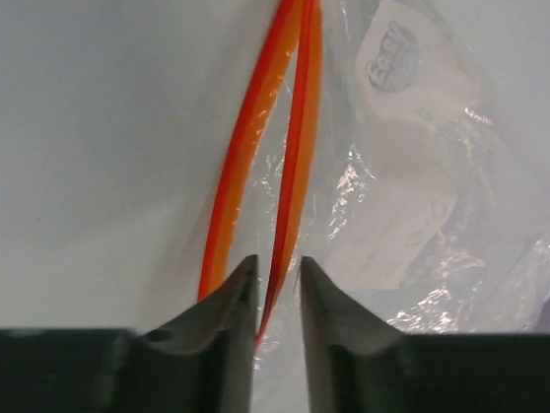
Tell me the distance from the camera to the zip-top bag at x=425, y=188. Report lengths in centimeters. Answer in JSON.

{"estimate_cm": 26.8}

Between the small dark logo at x=392, y=57 and point x=280, y=164, how far is it, in centimeters? Answer in JSON.

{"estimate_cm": 8.5}

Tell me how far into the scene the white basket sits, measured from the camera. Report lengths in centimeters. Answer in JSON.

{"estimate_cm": null}

